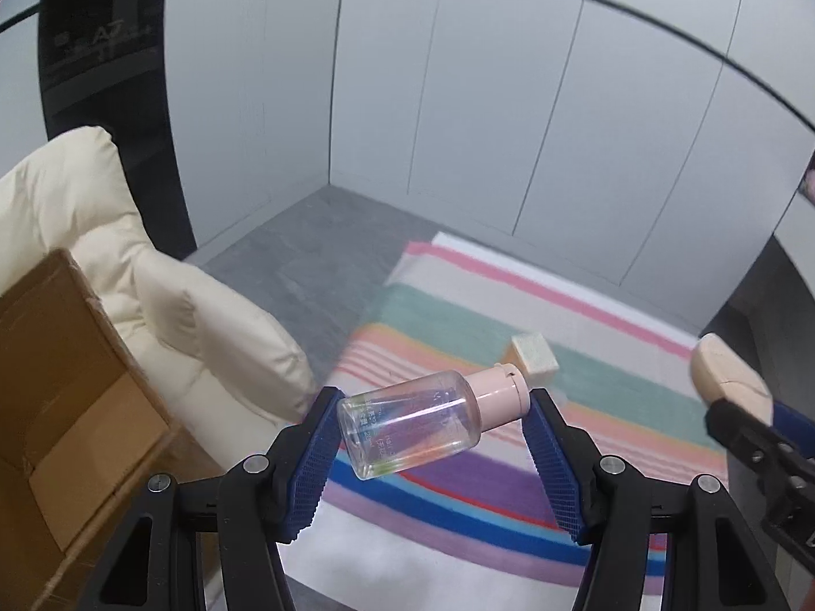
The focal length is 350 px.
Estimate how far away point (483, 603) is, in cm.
23.1
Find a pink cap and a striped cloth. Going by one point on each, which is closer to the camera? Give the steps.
Pink cap: pixel (499, 387), depth ≈ 10.8 cm
Striped cloth: pixel (451, 304), depth ≈ 48.8 cm
Comparison: 10.8 < 48.8
Answer: pink cap
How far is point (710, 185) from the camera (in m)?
0.843
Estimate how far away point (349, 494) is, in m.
0.292
